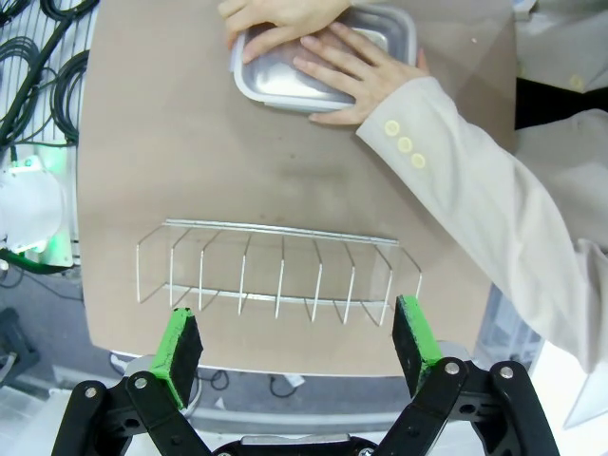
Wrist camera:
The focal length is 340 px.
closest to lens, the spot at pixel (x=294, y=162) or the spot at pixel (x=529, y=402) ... spot at pixel (x=529, y=402)
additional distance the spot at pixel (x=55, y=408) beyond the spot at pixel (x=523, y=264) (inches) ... 40.9
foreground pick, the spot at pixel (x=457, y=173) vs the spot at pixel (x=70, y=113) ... spot at pixel (x=457, y=173)
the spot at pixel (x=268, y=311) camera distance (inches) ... 17.7
